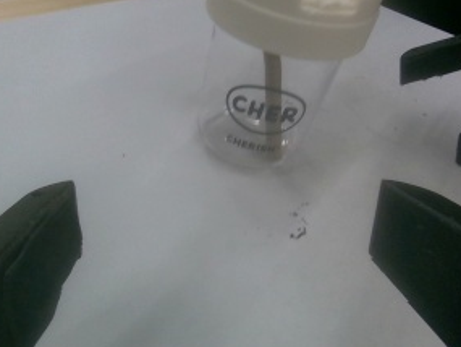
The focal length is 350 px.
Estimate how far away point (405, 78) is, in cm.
25.8
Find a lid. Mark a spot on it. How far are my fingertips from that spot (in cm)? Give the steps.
Where the fingertips would meet: pixel (220, 198), depth ≈ 11.4 cm
Lid: pixel (303, 18), depth ≈ 14.3 cm
Ahead = object depth - fingertip depth = 14.3 - 11.4 = 2.9 cm
Right of the fingertips ≈ 3.6 cm
Down from the fingertips ≈ -7.2 cm
Straight-line distance = sqrt(ahead^2 + right^2 + down^2) = sqrt(2.9^2 + 3.6^2 + (-7.2)^2) = 8.6 cm
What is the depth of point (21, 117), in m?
0.234
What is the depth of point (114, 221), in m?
0.188
